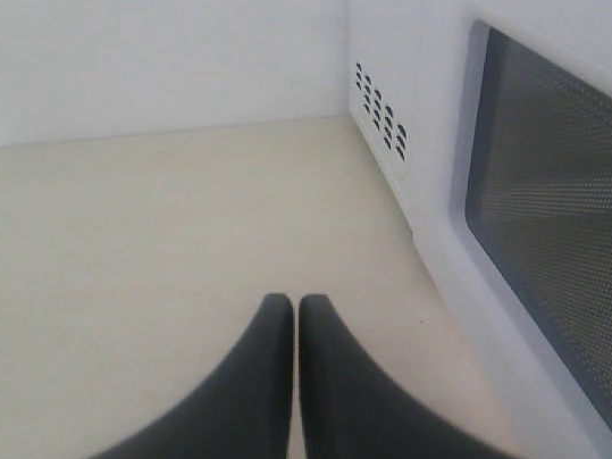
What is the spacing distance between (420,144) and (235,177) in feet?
0.75

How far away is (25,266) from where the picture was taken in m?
0.46

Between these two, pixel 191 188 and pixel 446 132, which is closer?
pixel 446 132

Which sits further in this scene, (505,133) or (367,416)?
(505,133)

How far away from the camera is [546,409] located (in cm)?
26.7

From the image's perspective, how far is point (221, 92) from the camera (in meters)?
0.62

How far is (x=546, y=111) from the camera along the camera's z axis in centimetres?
24.6

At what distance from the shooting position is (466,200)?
1.155 ft

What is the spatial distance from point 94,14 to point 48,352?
34.5cm

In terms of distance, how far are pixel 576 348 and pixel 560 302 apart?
20 millimetres

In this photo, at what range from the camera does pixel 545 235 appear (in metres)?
0.26

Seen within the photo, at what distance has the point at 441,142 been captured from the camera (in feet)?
1.19

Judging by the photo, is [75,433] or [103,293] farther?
[103,293]

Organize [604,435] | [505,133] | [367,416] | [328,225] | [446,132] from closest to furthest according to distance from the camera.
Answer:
[367,416]
[604,435]
[505,133]
[446,132]
[328,225]

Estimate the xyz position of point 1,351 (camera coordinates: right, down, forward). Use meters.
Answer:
(-0.207, 0.083, 0.384)

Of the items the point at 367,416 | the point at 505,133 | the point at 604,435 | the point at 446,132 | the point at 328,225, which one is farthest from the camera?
the point at 328,225

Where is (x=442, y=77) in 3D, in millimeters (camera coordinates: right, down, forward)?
(85, -94, 346)

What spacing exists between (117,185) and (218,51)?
177mm

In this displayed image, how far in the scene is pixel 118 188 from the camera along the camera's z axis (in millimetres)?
561

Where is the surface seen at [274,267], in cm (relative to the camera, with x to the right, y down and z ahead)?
(-2.5, 3.0, 44.5)

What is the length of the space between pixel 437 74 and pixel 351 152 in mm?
252

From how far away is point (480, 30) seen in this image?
302 mm

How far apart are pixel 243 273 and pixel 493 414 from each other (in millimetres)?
206
